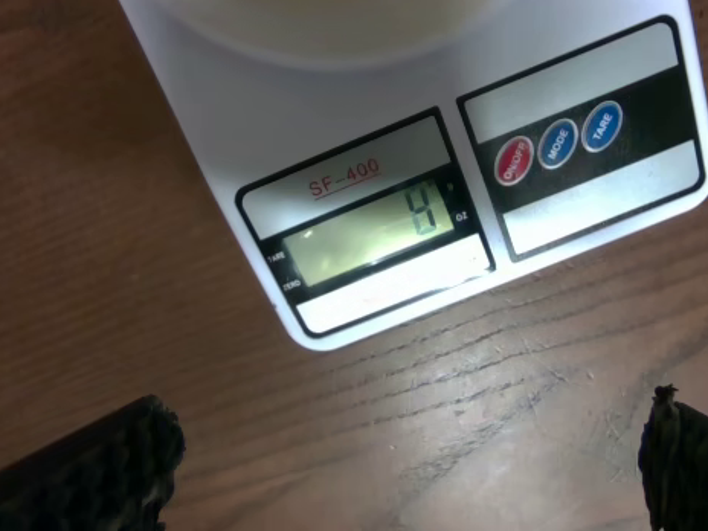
Can u tell how long the display seen at (405, 218) is
A rough figure will do.
about 51 mm
Looking at the display seen at (405, 218), how wide is it? A rough figure will do.
about 18 mm
If I drew a straight line from the red button seen at (513, 159) to the display seen at (405, 218), how long would it be? A rough figure will do.
about 38 mm
